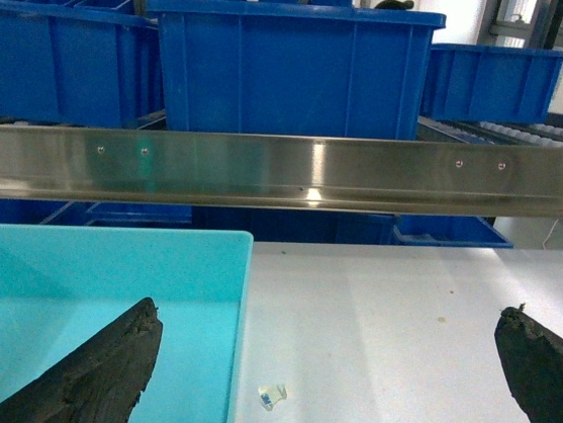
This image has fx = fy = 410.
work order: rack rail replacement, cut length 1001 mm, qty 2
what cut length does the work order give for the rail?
1001 mm
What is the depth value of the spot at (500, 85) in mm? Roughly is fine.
949 mm
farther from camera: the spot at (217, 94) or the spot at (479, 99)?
the spot at (479, 99)
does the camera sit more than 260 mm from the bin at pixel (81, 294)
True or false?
true
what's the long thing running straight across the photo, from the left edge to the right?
a shiny metal rail
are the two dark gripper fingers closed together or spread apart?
they're spread wide apart.
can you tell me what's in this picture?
blue containers sit up on a rack behind a metal rail, with a teal surface and a whitish one side by side below and dark gripper fingers at the lower edges.
